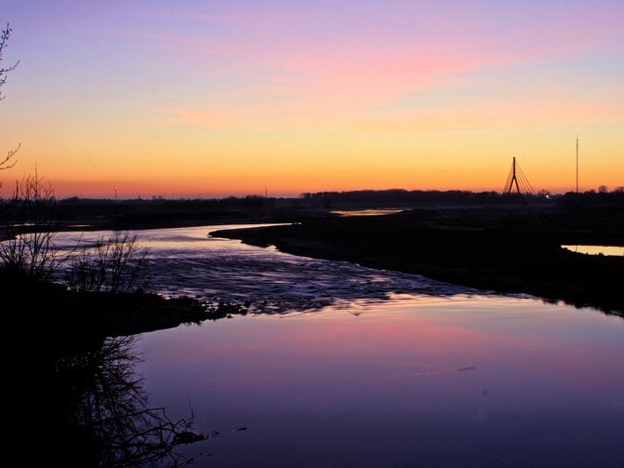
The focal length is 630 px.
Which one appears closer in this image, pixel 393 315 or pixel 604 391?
pixel 604 391

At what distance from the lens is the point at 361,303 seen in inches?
910

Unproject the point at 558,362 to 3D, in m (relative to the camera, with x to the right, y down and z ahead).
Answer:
(5.63, 2.95, 13.95)

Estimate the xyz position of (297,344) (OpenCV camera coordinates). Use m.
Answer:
(-0.38, 2.92, 16.58)

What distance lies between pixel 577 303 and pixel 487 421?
13.3m

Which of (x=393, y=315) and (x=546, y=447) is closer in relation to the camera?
(x=546, y=447)

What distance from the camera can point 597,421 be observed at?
399 inches

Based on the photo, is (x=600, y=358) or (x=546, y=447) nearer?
(x=546, y=447)

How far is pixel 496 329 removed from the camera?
700 inches

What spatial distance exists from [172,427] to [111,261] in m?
3.94

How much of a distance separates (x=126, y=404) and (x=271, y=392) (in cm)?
273

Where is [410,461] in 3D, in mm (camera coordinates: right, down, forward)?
(1409, 3267, 8863)

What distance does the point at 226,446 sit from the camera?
9.64 metres

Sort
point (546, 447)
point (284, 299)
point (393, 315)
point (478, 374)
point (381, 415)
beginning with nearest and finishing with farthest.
point (546, 447) < point (381, 415) < point (478, 374) < point (393, 315) < point (284, 299)

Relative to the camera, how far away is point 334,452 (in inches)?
366

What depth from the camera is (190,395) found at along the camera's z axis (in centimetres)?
1230

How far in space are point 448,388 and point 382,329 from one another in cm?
601

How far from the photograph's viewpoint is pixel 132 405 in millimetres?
11047

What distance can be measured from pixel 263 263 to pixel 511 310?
1885 cm

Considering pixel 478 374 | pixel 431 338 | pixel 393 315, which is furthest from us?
pixel 393 315

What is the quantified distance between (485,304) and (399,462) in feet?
46.8

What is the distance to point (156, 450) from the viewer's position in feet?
31.2

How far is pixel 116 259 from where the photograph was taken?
11914mm
